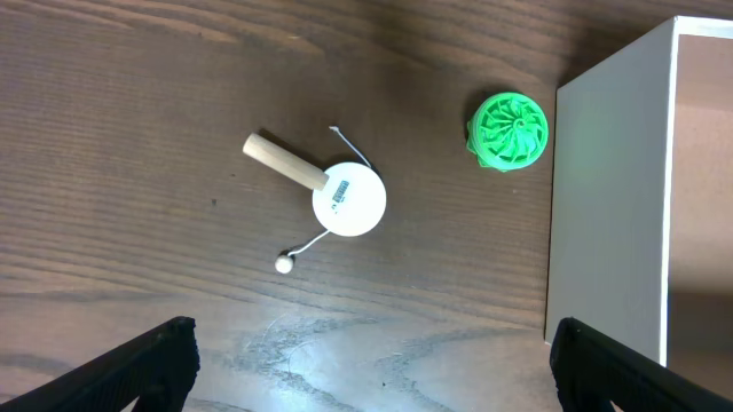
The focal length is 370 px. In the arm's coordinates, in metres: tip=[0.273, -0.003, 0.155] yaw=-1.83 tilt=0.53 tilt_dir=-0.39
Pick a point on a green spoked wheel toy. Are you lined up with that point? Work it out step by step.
Green spoked wheel toy: pixel (507, 126)
Going straight down, the gripper lands at: (350, 271)
Gap right in the picture ≈ 0.101 m
Gap up in the picture ≈ 0.097 m
Picture right, in the arm's axes = (cos(yaw), sin(yaw)) = (cos(-1.83), sin(-1.83)) = (-0.256, -0.967)
Picture up, in the arm's axes = (-sin(yaw), cos(yaw)) = (0.967, -0.256)
Move = gap right × picture right + gap up × picture up = 0.101 × (-0.256, -0.967) + 0.097 × (0.967, -0.256) = (0.068, -0.122) m
New position = tip + move = (0.273, -0.003) + (0.068, -0.122) = (0.341, -0.125) m
Length of the move = √(0.068² + (-0.122)²) = 0.140 m
Lined up (within 0.02 m)? 0.140 ≥ 0.02, so no
